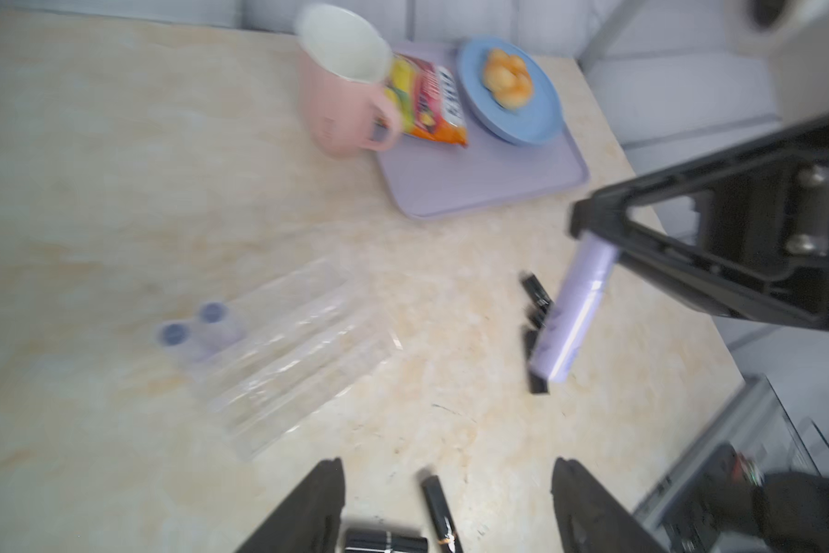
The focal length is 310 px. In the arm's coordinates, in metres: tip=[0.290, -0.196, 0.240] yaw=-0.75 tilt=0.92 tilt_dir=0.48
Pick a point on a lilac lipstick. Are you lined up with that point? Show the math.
Lilac lipstick: at (573, 310)
Going straight down, the gripper lands at: (343, 439)
Error right in the picture ≈ 0.045 m
Error up in the picture ≈ 0.047 m
Picture right, in the arm's axes = (cos(yaw), sin(yaw)) = (cos(-0.75), sin(-0.75)) = (0.732, -0.682)
Picture up, in the arm's axes = (-sin(yaw), cos(yaw)) = (0.682, 0.732)
Move = error right × picture right + error up × picture up = 0.045 × (0.732, -0.682) + 0.047 × (0.682, 0.732) = (0.065, 0.004) m
New position = tip + move = (0.290, -0.196) + (0.065, 0.004) = (0.355, -0.192) m
Distance to move = √(0.065² + 0.004²) = 0.065 m
Lined up (within 0.02 m)? 0.065 ≥ 0.02, so no
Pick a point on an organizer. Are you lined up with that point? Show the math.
Organizer: at (296, 354)
Going straight down, the gripper lands at: (343, 439)
Error right in the picture ≈ -0.050 m
Error up in the picture ≈ 0.070 m
Picture right, in the arm's axes = (cos(yaw), sin(yaw)) = (cos(-0.75), sin(-0.75)) = (0.732, -0.682)
Picture up, in the arm's axes = (-sin(yaw), cos(yaw)) = (0.682, 0.732)
Move = error right × picture right + error up × picture up = -0.050 × (0.732, -0.682) + 0.070 × (0.682, 0.732) = (0.011, 0.085) m
New position = tip + move = (0.290, -0.196) + (0.011, 0.085) = (0.301, -0.111) m
Distance to move = √(0.011² + 0.085²) = 0.086 m
Lined up (within 0.02 m)? 0.086 ≥ 0.02, so no
